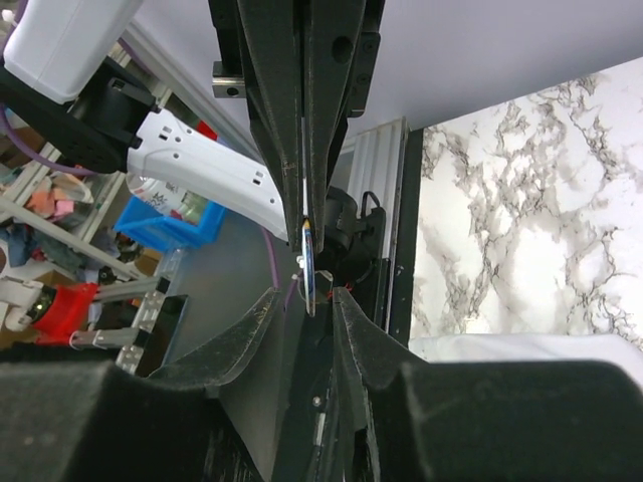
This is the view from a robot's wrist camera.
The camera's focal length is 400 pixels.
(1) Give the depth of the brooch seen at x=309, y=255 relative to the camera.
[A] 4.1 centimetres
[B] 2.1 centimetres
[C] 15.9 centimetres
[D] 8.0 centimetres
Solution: C
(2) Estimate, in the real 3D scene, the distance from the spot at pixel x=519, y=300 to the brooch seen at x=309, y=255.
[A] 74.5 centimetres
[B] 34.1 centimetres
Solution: B
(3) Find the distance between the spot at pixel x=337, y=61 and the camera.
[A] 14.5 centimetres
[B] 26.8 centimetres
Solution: A
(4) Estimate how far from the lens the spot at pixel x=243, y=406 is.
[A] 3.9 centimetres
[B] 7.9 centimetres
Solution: B
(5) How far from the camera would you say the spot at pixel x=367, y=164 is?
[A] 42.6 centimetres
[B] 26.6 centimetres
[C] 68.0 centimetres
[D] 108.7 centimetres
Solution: C
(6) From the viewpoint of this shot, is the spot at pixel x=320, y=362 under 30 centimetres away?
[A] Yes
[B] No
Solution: B
